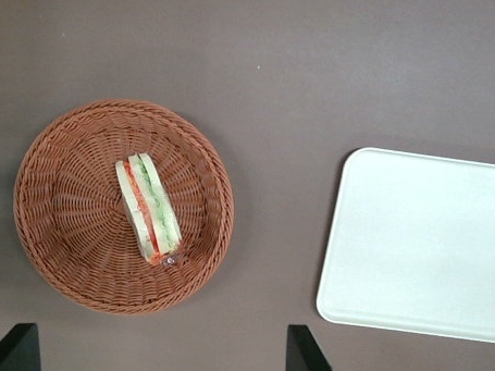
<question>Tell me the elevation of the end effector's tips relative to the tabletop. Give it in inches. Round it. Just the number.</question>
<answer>18</answer>
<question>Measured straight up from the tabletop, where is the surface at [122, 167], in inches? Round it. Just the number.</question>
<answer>2</answer>
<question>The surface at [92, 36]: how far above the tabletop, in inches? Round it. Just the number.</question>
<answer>0</answer>
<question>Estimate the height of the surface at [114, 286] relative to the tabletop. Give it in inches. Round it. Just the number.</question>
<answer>1</answer>
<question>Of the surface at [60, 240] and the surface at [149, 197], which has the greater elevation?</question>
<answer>surface at [149, 197]</answer>
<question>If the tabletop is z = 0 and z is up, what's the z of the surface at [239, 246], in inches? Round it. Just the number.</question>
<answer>0</answer>
